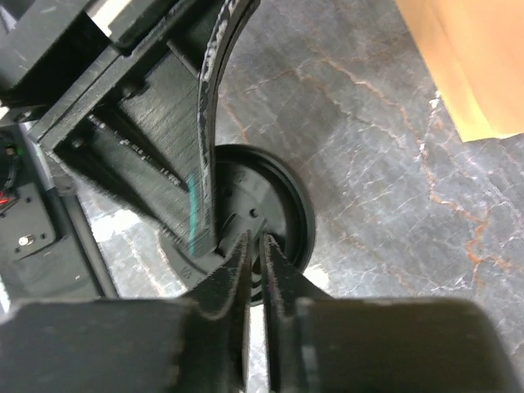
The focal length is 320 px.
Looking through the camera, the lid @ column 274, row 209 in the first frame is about 151 millimetres away.
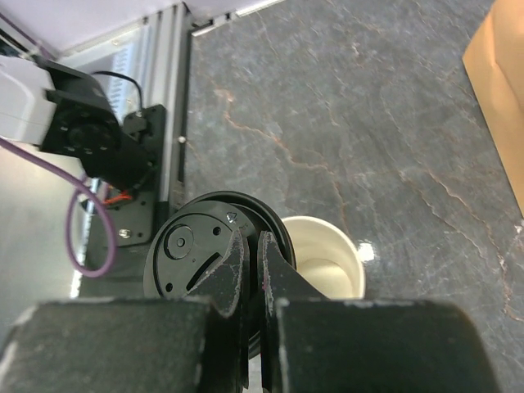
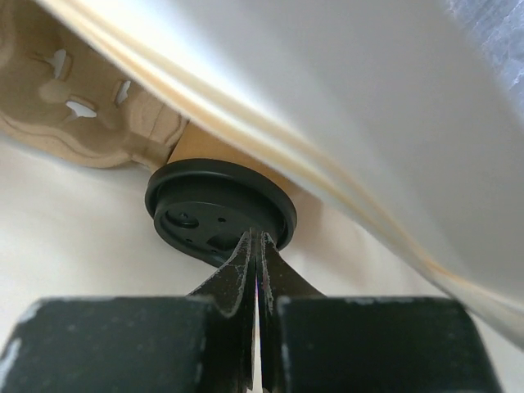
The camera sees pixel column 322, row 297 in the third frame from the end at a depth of 78 millimetres.
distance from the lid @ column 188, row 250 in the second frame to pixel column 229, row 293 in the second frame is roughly 88 millimetres
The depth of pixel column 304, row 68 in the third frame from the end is 244 millimetres.
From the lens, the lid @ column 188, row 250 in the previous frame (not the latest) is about 165 millimetres away.
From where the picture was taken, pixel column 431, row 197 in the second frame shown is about 287 millimetres away.
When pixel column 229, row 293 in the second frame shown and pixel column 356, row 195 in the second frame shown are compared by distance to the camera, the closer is pixel column 229, row 293 in the second frame shown.
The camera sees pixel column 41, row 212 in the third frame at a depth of 278 millimetres.
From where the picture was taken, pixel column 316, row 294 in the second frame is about 79 millimetres away.
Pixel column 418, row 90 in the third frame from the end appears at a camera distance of 223 millimetres.
